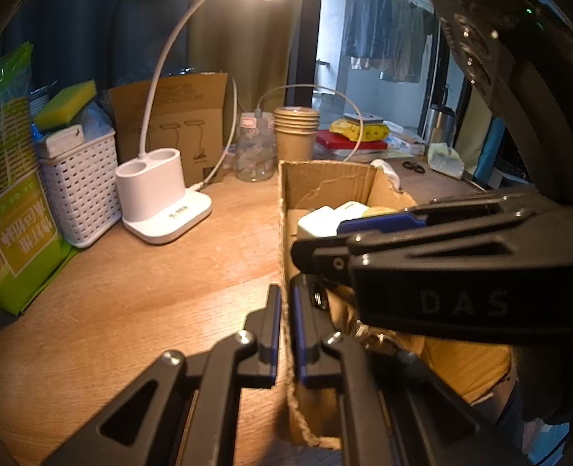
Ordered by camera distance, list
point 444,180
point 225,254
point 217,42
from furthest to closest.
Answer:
point 444,180
point 217,42
point 225,254

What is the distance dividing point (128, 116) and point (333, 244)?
302mm

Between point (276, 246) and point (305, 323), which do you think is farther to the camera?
point (276, 246)

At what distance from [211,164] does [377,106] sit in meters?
2.552

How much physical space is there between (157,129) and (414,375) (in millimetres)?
352

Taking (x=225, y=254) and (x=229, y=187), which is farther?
(x=229, y=187)

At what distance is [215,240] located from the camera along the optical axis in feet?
0.795

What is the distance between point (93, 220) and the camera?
20.5 centimetres

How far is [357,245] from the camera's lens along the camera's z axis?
7.3 centimetres

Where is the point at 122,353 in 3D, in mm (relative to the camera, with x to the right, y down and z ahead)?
(-123, 90, 126)

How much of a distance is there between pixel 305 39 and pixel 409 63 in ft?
4.113

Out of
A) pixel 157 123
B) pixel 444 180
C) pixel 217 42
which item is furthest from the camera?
pixel 444 180

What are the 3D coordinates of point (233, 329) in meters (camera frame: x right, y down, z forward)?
(-0.040, 0.072, 0.162)

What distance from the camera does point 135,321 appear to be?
151 mm

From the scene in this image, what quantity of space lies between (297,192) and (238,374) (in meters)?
0.240

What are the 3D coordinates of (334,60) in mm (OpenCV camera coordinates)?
(447, -1618, 1721)

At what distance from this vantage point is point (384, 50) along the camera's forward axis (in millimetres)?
1118

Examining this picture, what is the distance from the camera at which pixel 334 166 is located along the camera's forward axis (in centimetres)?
26.6

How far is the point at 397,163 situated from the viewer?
49.6 centimetres

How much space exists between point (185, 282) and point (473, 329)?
0.206 metres

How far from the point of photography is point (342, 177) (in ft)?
0.899

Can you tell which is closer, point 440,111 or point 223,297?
point 223,297

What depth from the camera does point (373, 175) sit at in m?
0.271
